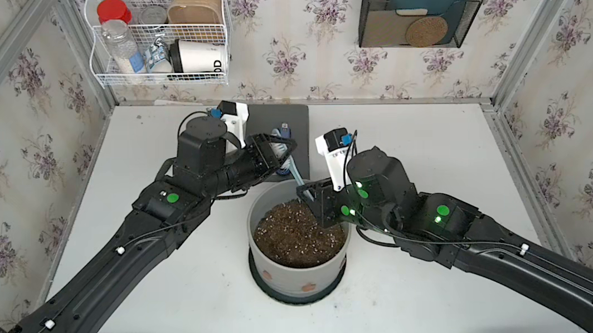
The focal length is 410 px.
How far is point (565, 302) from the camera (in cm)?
43.7
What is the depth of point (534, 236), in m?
0.953
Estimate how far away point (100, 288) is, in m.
0.445
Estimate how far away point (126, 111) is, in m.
1.240
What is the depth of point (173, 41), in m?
0.950
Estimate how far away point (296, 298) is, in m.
0.836
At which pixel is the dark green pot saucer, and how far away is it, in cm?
(294, 299), 83.4 cm
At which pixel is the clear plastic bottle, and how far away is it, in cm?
(120, 47), 92.5 cm
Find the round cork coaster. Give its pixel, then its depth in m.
(422, 31), 0.987 m
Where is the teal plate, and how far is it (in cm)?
(446, 1), 95.3 cm
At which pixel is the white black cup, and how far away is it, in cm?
(186, 56), 95.0 cm
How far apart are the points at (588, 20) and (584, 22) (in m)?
0.013
